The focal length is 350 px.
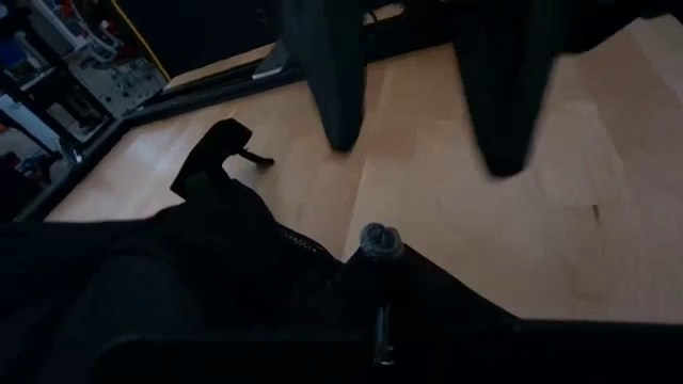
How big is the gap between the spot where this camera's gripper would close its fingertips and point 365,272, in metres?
0.03

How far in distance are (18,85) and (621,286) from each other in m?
3.67

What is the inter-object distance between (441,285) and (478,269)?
0.462 feet

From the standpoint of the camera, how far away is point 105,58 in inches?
154.55

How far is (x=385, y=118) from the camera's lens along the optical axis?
13.14 inches

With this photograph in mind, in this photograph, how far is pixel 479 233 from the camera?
8.43 inches

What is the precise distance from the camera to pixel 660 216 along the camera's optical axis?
0.18 meters

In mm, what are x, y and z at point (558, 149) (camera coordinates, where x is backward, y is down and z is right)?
(-234, -31, 146)

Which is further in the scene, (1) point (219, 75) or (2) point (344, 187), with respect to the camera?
(1) point (219, 75)

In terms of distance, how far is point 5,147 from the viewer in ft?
9.51

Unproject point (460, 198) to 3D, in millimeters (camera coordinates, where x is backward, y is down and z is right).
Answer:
(-237, 2, 80)

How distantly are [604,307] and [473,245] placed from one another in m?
0.07

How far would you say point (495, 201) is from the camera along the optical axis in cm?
22.5

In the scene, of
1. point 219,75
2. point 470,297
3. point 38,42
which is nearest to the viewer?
point 470,297

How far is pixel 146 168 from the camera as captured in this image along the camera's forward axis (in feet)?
1.54

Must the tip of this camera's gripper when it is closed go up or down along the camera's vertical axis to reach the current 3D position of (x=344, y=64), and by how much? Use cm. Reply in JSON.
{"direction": "up", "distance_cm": 5.1}

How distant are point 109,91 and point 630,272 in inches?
178.44

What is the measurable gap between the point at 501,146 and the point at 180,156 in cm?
44.3

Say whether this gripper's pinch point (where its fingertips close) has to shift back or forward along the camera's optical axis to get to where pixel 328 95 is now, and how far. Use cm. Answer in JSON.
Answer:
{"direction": "back", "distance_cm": 2.5}

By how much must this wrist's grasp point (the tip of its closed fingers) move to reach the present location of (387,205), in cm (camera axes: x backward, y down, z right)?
(-14.9, -1.2, 2.2)

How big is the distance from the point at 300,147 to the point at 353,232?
13.8 centimetres

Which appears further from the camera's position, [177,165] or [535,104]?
[177,165]

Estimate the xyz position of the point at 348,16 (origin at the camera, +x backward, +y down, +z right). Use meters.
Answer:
(-0.084, -0.044, 0.001)

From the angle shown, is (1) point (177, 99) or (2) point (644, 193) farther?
(1) point (177, 99)

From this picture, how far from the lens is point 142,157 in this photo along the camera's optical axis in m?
0.50

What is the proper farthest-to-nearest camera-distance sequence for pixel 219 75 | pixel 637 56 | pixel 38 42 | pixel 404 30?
pixel 38 42, pixel 219 75, pixel 404 30, pixel 637 56

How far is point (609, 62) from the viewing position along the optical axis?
272mm
